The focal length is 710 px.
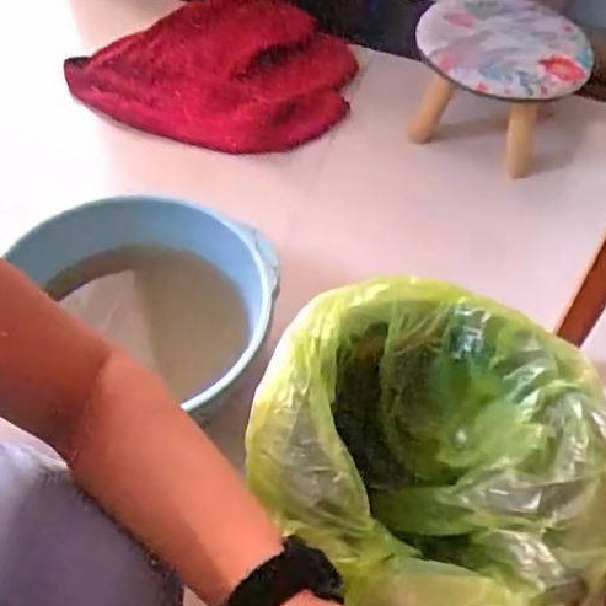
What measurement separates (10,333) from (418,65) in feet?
3.465

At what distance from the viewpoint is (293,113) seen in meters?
1.173

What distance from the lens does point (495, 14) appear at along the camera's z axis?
1.059m

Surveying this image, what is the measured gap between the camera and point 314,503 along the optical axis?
40.8cm

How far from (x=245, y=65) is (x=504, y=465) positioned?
960 mm

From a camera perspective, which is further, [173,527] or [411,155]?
[411,155]

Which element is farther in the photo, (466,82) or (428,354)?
(466,82)

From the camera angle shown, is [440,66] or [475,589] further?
[440,66]

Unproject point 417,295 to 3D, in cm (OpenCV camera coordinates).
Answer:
(8.4, -0.5, 51.7)

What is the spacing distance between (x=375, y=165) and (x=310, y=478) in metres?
0.810

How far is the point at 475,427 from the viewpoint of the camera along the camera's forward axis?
53.7 centimetres

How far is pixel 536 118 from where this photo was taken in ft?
3.544

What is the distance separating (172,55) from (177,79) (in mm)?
48

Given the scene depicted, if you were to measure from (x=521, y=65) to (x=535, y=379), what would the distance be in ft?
2.210

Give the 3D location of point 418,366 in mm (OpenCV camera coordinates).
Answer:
(88, 48, 534)

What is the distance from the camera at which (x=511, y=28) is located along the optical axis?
3.363 feet

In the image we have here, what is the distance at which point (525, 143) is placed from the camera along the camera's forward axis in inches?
43.61

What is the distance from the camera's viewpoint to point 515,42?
101.8 cm

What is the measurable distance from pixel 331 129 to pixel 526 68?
0.315 m

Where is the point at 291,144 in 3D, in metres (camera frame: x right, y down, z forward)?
(-0.018, -0.260, 1.157)

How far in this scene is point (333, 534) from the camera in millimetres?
399

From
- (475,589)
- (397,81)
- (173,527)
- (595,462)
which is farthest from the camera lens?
(397,81)

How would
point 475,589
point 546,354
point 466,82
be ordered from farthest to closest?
1. point 466,82
2. point 546,354
3. point 475,589
